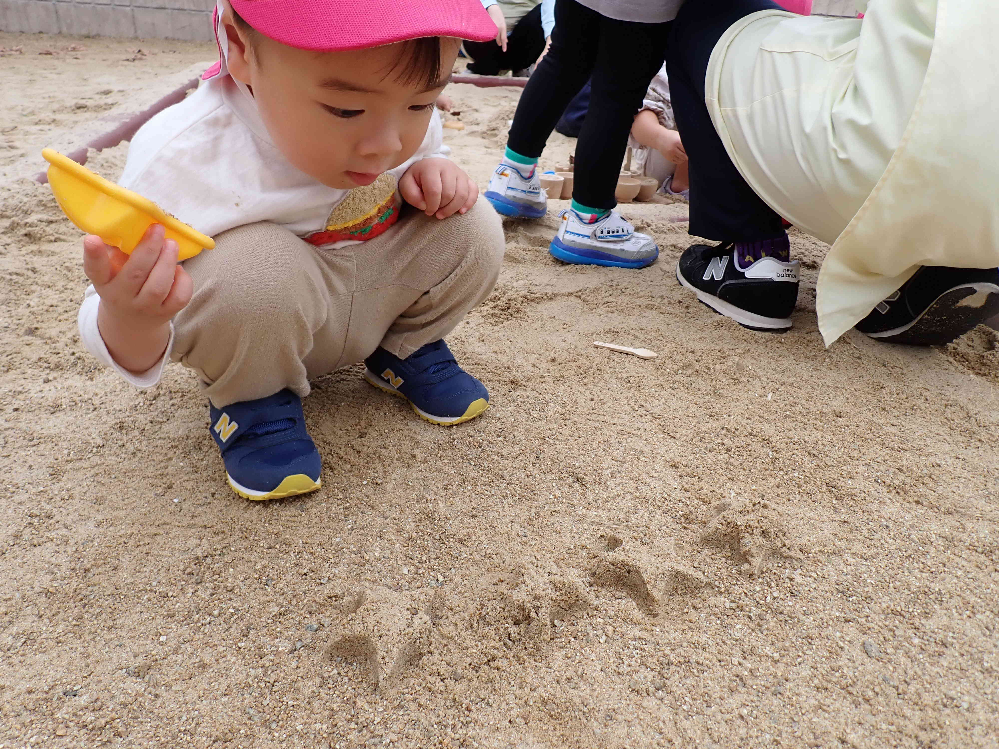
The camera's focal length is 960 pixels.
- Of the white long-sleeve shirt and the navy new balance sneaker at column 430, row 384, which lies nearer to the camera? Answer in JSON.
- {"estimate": "white long-sleeve shirt"}
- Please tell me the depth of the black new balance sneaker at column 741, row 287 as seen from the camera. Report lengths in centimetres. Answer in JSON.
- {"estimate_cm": 117}
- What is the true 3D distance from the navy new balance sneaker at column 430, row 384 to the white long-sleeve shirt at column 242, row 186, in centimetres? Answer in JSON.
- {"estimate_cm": 28}
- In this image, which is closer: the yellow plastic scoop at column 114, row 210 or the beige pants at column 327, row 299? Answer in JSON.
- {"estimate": "yellow plastic scoop"}
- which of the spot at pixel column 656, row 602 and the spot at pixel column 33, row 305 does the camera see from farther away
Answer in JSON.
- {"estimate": "spot at pixel column 33, row 305"}
